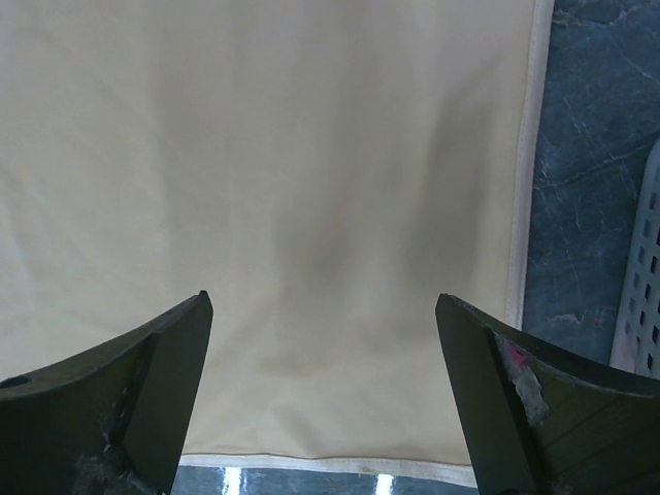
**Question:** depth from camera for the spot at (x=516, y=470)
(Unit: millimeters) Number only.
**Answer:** 89

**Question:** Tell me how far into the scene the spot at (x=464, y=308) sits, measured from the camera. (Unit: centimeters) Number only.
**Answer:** 12.5

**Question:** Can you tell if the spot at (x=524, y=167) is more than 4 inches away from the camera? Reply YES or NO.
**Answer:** YES

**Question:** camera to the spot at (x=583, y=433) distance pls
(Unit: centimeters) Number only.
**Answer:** 6.6

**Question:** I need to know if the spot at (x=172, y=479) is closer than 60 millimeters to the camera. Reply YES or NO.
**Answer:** NO

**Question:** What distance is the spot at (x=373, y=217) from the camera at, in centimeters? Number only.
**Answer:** 18.5

